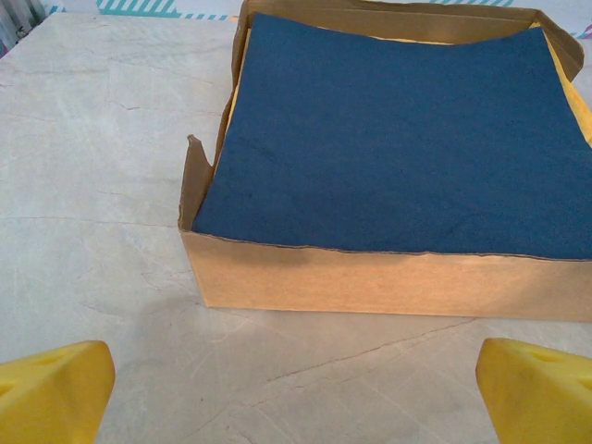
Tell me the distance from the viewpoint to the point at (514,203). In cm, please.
16.6 cm.
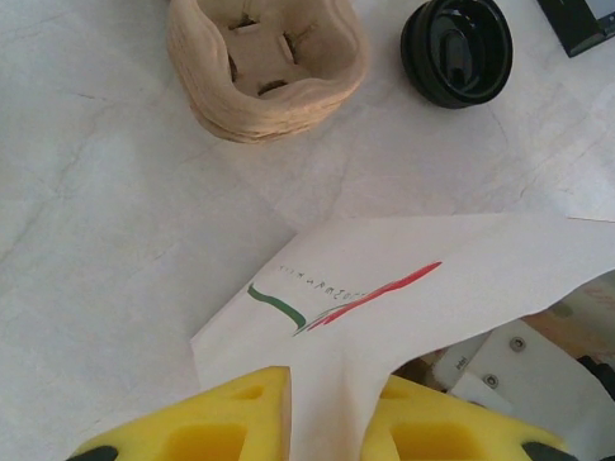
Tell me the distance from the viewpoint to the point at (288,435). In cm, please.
8.4 cm.
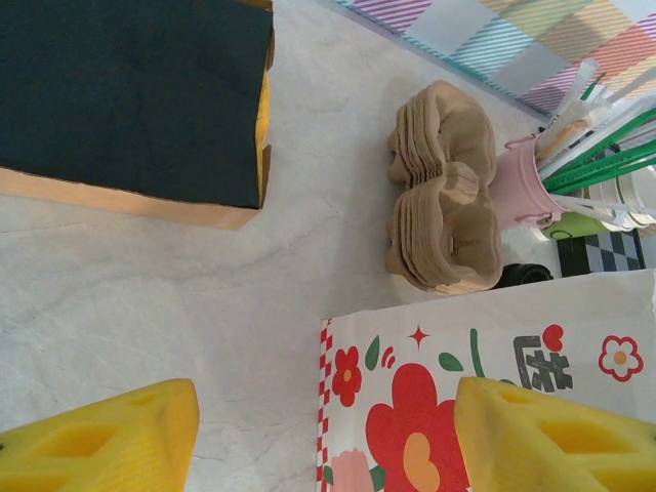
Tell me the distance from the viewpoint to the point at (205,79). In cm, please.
33.0 cm.
